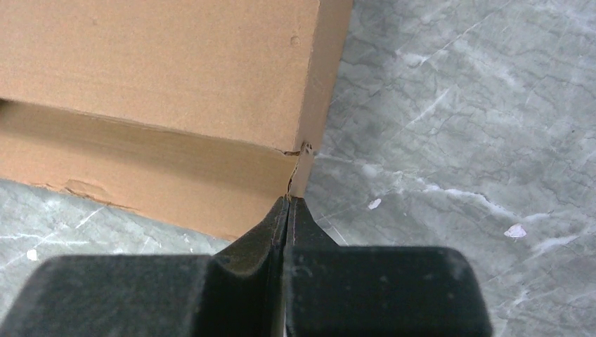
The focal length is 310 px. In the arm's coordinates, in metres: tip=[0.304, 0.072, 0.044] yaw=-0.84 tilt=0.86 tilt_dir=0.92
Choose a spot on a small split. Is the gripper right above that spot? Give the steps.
Small split: at (299, 152)
Where the gripper would land: (308, 195)
Offset right in the picture ≈ 0.008 m, after correcting for the viewing angle (in raw pixels, the point is left of the landing spot)
Offset up in the picture ≈ 0.026 m
Picture right, in the arm's axes = (cos(yaw), sin(yaw)) = (cos(-0.84), sin(-0.84)) = (0.667, -0.745)
Picture up, in the arm's axes = (-sin(yaw), cos(yaw)) = (0.745, 0.667)
Move = offset right · picture right + offset up · picture up = 0.008 · (0.667, -0.745) + 0.026 · (0.745, 0.667) = (0.025, 0.011) m
Goal = tip + move = (0.304, 0.072) + (0.025, 0.011) = (0.329, 0.083) m
Length of the move = √(0.025² + 0.011²) = 0.027 m
Lined up (within 0.02 m)? 0.027 ≥ 0.02, so no
